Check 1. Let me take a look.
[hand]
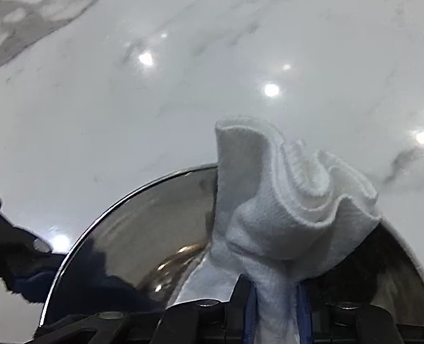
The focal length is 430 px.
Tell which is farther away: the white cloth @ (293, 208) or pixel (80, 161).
Pixel (80, 161) is further.
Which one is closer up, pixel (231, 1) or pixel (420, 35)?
Pixel (420, 35), it seems.
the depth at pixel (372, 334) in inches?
Looks like 3.1 in.
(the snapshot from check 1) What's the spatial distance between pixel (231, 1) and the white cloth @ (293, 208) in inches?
My estimate is 9.2 in.
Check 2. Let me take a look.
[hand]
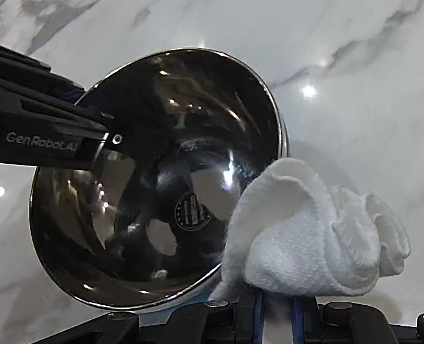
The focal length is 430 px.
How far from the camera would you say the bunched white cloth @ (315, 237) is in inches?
Depth: 3.9 in.
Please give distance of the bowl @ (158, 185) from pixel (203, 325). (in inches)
Close to 5.3 in.
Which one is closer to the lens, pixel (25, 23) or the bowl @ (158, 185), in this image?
The bowl @ (158, 185) is closest.
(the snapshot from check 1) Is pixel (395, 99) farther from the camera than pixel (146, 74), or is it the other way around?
Pixel (146, 74) is farther.
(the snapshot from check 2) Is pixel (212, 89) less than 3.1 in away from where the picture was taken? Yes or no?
no
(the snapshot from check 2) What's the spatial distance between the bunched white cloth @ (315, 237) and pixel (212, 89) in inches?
About 4.4 in apart.
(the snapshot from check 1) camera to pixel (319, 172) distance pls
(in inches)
It's 4.2 in away.
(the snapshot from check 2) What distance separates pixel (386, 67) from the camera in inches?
Roughly 9.8 in from the viewpoint.
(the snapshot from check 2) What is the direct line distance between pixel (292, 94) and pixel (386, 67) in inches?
~2.4 in
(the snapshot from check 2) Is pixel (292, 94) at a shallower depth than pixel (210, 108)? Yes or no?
no
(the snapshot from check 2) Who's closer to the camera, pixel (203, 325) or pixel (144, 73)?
That would be pixel (203, 325).
